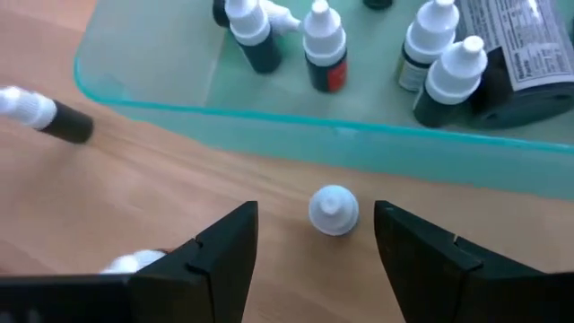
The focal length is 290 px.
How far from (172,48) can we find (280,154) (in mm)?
73

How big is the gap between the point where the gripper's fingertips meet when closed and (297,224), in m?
0.029

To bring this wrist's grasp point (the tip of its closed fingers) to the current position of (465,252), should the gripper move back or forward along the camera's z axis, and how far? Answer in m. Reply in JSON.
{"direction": "back", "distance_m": 0.044}

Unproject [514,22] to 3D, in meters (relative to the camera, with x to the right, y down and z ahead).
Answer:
(0.080, -0.050, 0.103)

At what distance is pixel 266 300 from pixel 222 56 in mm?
132

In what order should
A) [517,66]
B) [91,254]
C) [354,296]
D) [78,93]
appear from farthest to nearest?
[78,93]
[91,254]
[354,296]
[517,66]

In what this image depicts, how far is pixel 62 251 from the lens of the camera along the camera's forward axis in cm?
15.4

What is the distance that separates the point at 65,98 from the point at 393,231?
0.208 metres

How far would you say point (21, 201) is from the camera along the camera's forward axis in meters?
0.168

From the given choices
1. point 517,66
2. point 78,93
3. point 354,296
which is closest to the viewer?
point 517,66

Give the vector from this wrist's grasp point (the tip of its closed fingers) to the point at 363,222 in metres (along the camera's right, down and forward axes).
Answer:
(0.022, 0.009, 0.021)

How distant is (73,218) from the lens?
15.8cm

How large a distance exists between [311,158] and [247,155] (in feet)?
0.116

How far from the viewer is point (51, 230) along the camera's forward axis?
15.9cm

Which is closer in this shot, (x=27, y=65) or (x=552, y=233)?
(x=552, y=233)

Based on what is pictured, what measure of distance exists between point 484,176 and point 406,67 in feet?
0.177

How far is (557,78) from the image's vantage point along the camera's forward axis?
0.319 ft

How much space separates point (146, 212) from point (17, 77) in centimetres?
14.5

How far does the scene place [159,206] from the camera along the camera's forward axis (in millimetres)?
151

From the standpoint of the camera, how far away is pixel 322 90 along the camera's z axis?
0.480 ft

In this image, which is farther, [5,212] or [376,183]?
[5,212]

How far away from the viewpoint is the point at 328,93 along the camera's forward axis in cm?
14.9

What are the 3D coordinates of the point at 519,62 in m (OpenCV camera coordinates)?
(0.081, -0.035, 0.101)

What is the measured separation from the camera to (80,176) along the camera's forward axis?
16.5cm

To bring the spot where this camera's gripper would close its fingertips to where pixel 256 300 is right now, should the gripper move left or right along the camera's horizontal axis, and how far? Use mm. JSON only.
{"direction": "left", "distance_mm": 26}

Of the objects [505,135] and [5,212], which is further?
[5,212]

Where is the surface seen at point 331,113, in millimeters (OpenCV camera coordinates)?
(21, -25, 146)
